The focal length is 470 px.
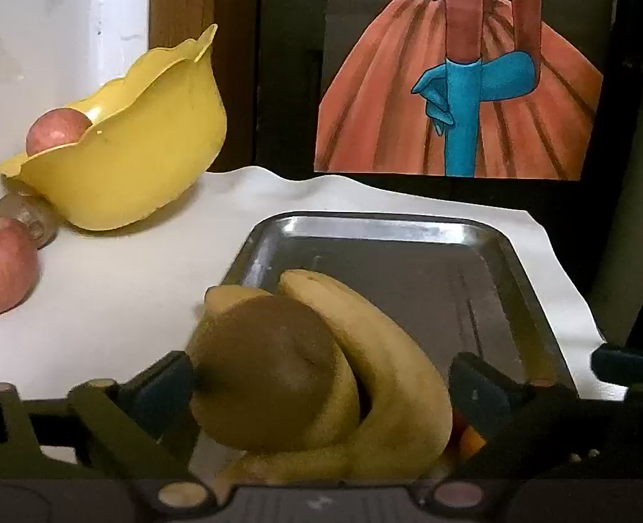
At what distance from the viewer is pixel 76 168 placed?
0.287 metres

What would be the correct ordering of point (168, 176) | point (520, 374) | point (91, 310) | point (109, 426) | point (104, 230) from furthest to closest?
point (104, 230)
point (168, 176)
point (91, 310)
point (520, 374)
point (109, 426)

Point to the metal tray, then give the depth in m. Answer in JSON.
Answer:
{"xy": [381, 230], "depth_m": 0.384}

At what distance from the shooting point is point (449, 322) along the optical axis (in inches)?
11.33

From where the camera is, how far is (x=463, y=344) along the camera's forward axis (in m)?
0.268

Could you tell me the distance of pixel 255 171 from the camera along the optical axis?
0.501 m

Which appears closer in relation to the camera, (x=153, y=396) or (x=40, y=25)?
(x=153, y=396)

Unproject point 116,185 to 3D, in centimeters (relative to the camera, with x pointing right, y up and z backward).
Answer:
(-14.7, 5.4, -31.1)

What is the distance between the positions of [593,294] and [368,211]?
96.0cm

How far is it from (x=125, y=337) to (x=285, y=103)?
55.7cm

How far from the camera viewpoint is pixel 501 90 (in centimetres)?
77.7

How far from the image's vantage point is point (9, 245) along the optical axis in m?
0.250

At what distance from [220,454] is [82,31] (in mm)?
468

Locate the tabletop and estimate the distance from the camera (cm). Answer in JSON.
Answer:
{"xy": [114, 286], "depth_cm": 30.4}

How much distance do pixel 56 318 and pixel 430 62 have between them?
692mm

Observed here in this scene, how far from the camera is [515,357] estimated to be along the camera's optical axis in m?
0.256

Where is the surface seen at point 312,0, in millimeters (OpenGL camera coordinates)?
(-14, 401, -648)

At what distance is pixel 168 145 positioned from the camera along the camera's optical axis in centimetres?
31.8

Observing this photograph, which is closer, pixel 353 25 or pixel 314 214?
pixel 314 214
